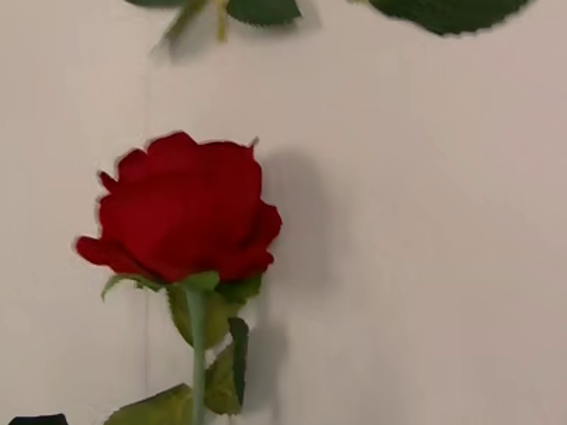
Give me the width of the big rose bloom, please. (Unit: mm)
74 mm
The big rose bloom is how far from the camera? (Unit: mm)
220 mm
